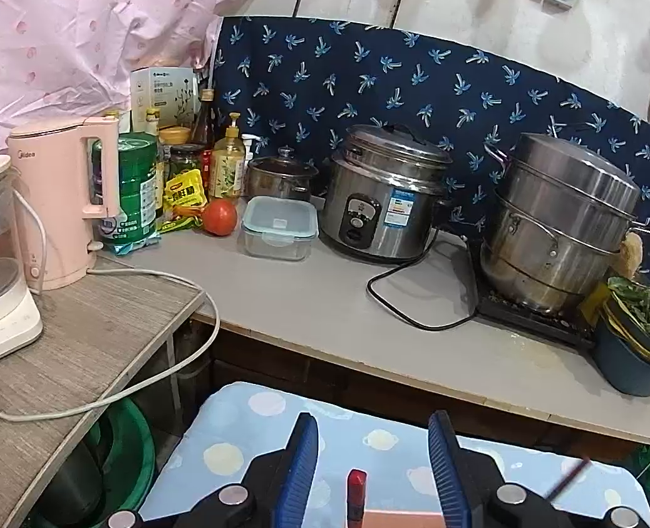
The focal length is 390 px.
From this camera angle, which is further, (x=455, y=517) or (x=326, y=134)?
(x=326, y=134)

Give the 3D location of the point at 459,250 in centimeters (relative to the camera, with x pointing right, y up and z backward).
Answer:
(35.7, 4.1, -98.5)

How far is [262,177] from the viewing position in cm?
93.3

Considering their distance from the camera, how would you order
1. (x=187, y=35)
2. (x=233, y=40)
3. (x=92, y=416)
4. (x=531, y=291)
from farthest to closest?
(x=233, y=40)
(x=187, y=35)
(x=531, y=291)
(x=92, y=416)

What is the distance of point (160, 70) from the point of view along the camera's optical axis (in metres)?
0.83

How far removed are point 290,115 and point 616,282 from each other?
91.3 cm

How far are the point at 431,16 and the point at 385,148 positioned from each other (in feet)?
1.75

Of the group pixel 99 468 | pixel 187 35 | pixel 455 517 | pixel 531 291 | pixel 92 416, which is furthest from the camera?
pixel 187 35

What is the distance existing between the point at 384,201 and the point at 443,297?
0.22m

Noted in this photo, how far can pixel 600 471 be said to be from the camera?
0.41m

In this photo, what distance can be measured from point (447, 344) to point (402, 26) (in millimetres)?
870

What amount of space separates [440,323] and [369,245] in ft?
0.71

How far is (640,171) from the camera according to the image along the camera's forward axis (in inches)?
30.29

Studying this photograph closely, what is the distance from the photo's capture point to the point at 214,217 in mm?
773

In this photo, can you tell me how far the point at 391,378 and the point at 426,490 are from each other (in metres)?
0.17

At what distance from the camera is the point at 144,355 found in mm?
424

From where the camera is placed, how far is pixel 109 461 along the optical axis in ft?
1.78

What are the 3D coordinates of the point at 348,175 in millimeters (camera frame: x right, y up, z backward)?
(44, 176, -751)

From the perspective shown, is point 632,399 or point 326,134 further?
point 326,134

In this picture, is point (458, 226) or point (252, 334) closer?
point (252, 334)

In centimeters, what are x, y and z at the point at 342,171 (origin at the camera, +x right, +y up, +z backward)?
(3.2, 18.6, -76.3)

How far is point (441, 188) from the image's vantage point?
0.77 meters

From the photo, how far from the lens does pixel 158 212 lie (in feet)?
2.69
